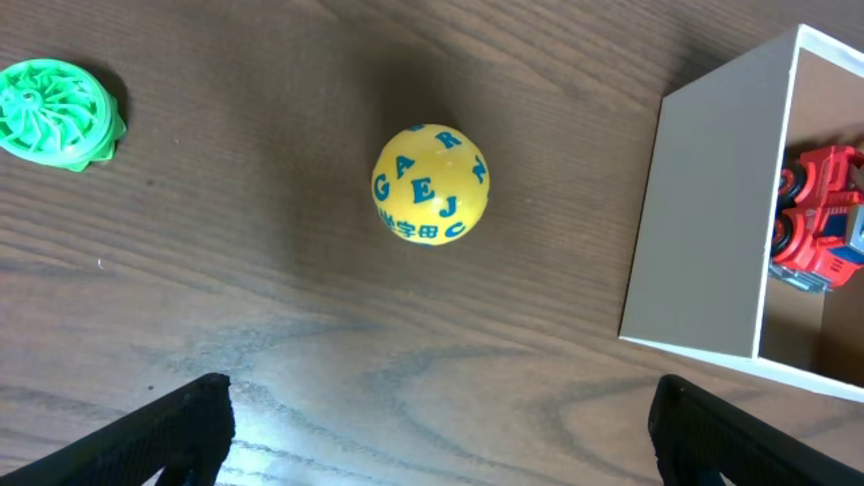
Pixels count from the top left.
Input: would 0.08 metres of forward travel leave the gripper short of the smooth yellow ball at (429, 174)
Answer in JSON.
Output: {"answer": true}
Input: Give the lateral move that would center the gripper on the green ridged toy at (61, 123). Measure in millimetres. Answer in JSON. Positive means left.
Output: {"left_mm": 182}
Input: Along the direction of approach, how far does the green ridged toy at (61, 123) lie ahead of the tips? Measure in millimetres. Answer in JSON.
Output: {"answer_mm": 145}
